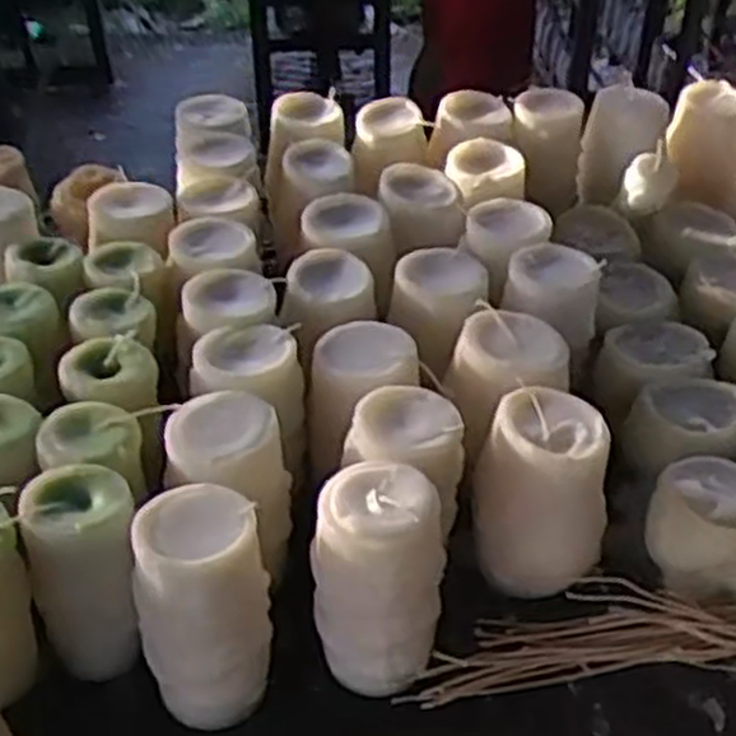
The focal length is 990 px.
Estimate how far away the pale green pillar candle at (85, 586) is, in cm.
50.4
